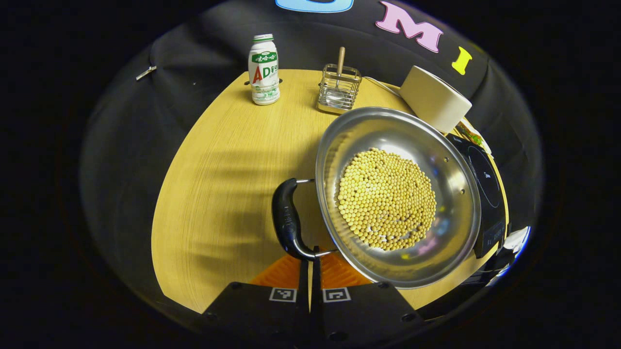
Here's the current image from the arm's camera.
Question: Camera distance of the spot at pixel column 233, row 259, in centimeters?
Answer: 14.7cm

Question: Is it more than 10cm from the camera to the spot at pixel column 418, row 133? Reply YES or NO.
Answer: YES

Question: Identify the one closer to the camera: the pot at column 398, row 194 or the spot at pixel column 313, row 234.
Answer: the spot at pixel column 313, row 234

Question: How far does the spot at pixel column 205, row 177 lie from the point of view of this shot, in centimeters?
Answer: 19.6cm

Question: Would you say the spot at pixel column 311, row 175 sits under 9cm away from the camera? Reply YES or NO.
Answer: NO

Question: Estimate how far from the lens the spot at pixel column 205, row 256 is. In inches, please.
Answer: 5.5in

